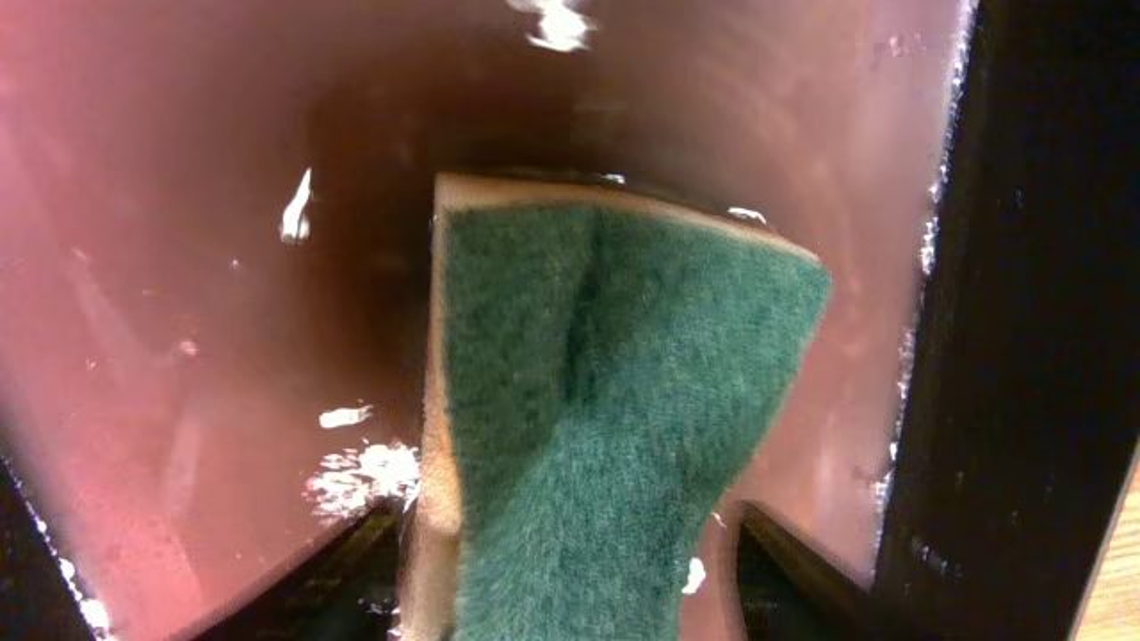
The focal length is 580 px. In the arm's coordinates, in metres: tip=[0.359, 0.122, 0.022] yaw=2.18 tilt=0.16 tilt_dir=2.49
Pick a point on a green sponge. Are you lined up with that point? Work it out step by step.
Green sponge: at (627, 317)
Where the gripper would land: (563, 530)
Gap right in the picture ≈ 0.011 m
Gap up in the picture ≈ 0.035 m
Picture right, in the arm's axes = (cos(yaw), sin(yaw)) = (cos(2.18), sin(2.18)) = (-0.572, 0.820)
Picture up, in the arm's axes = (-sin(yaw), cos(yaw)) = (-0.820, -0.572)
Move = gap right × picture right + gap up × picture up = 0.011 × (-0.572, 0.820) + 0.035 × (-0.820, -0.572) = (-0.035, -0.011) m
New position = tip + move = (0.359, 0.122) + (-0.035, -0.011) = (0.324, 0.111) m
Length of the move = √((-0.035)² + (-0.011)²) = 0.037 m
Lined up (within 0.02 m)? 0.037 ≥ 0.02, so no
